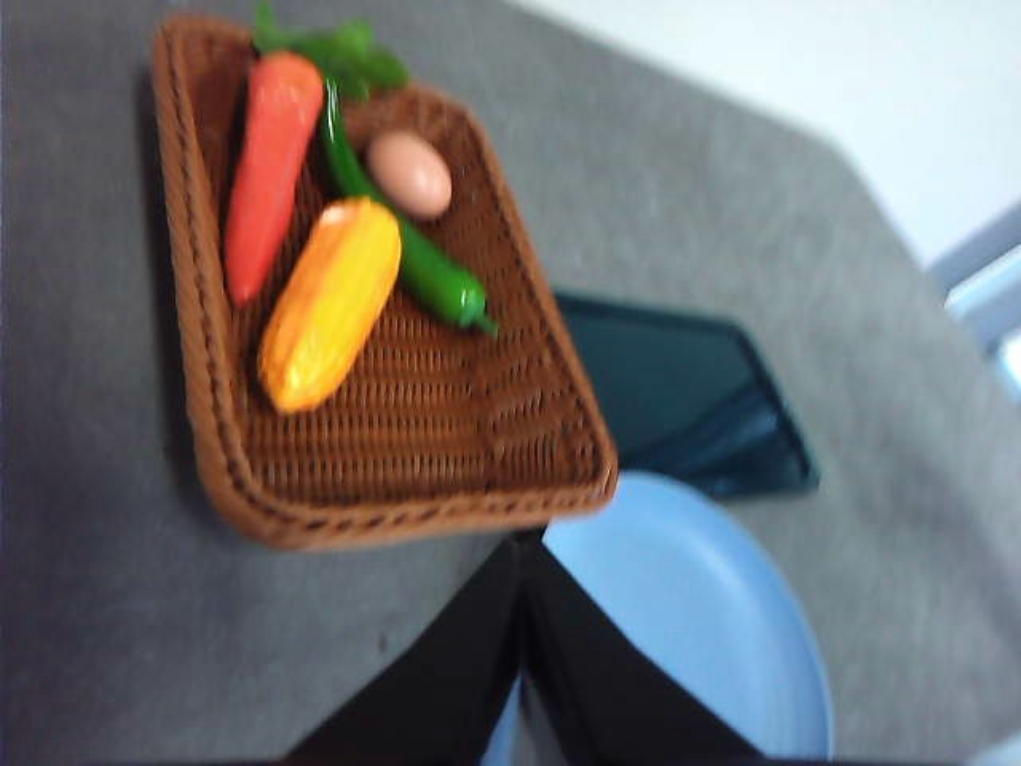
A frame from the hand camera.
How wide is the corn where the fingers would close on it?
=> around 4.5 centimeters
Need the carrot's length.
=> around 13.1 centimeters
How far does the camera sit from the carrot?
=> around 36.5 centimeters
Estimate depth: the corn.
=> around 33.1 centimeters
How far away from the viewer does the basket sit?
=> around 36.3 centimeters
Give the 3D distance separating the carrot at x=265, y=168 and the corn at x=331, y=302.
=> around 8.9 centimeters
